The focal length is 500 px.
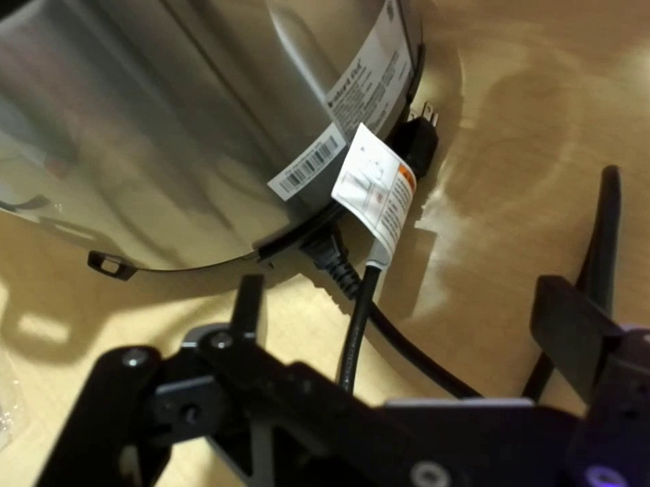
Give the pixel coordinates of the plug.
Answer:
(417, 145)

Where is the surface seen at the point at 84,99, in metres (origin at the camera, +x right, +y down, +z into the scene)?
(-0.073, -0.044, 0.149)

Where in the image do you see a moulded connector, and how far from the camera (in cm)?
(332,257), 26.7 cm

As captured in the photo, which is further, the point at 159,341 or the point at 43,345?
the point at 43,345

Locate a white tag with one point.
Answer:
[376, 186]

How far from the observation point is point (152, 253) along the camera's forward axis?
25.4cm

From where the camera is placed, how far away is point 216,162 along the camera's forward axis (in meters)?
0.197

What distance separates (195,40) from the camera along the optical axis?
0.496 feet

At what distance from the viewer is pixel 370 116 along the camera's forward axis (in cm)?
23.9

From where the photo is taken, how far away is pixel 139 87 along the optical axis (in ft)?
0.504

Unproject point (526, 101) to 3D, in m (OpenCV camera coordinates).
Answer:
(0.119, -0.084, 0.298)

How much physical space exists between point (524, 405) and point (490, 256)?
0.184m

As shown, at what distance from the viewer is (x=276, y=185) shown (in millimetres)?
224

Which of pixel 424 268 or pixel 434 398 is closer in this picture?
pixel 434 398

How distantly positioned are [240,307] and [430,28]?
278mm

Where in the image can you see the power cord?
(353, 332)

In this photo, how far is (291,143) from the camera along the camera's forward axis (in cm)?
21.0

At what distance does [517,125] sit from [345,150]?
0.120m

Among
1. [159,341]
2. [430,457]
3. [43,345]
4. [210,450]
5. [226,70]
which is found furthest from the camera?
[43,345]

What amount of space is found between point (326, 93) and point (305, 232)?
0.260 feet

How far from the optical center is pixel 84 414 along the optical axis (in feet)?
0.290
